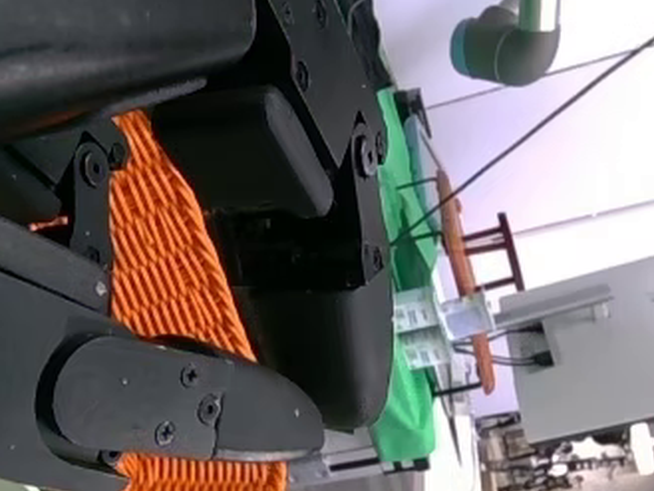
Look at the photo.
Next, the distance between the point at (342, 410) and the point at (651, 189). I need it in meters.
2.016
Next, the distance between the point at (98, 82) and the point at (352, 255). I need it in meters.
0.069
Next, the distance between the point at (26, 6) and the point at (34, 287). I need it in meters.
0.037
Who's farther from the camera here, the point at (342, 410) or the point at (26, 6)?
point at (342, 410)
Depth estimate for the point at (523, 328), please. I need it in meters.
1.515
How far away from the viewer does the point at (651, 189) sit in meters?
1.988
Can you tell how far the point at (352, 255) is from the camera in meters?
0.133
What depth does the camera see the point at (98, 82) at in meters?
0.071
